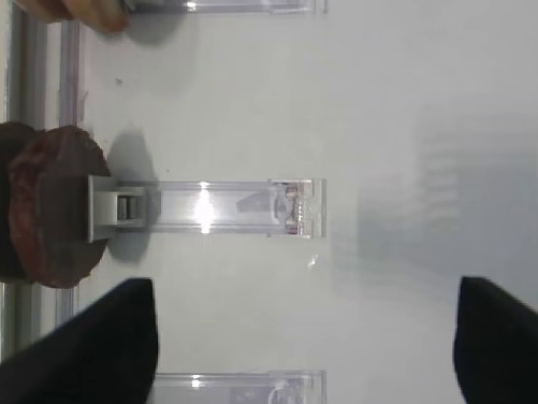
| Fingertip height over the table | 22.2 cm. |
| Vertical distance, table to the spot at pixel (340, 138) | 0.0 cm. |
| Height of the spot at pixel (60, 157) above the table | 7.3 cm. |
